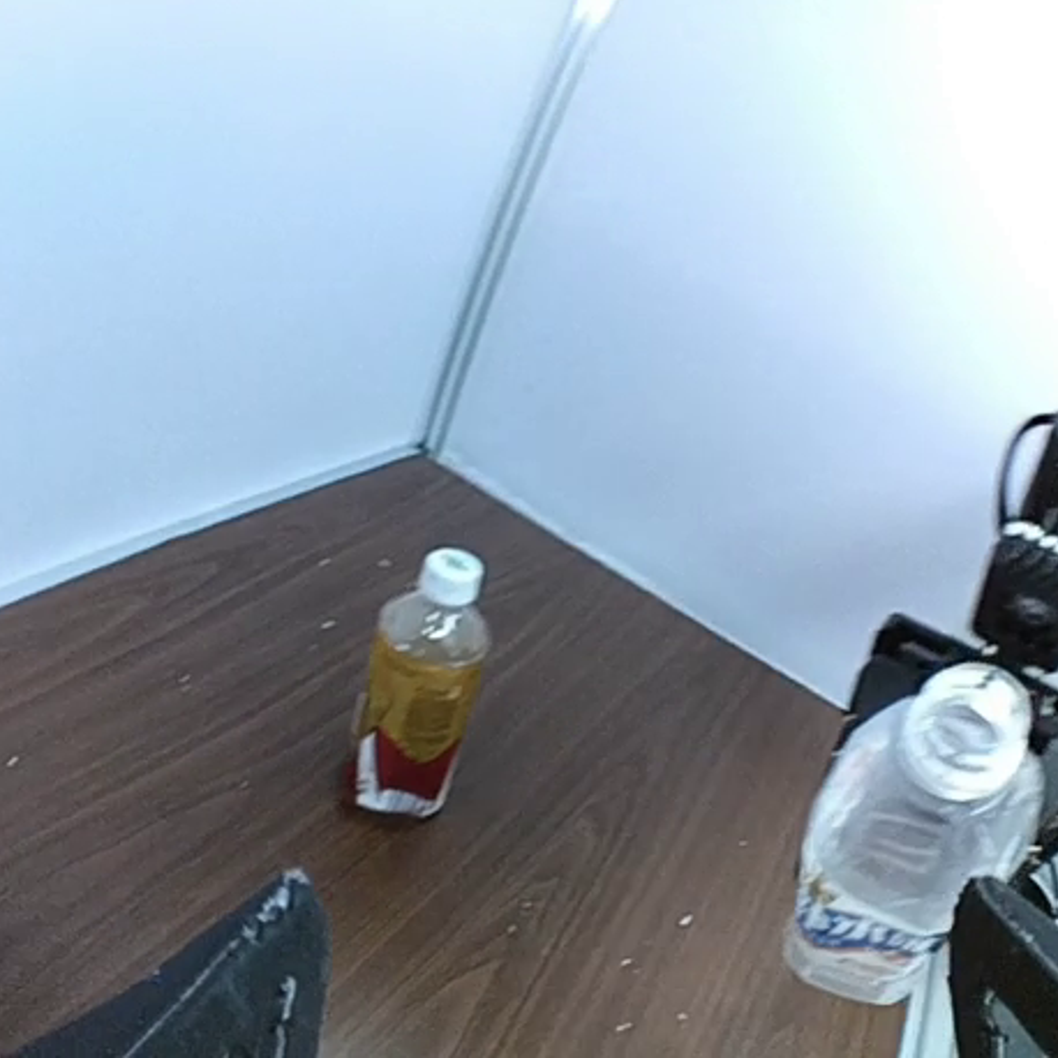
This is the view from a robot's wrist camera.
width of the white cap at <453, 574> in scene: 3.3 cm.
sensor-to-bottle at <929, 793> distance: 17.4 cm.
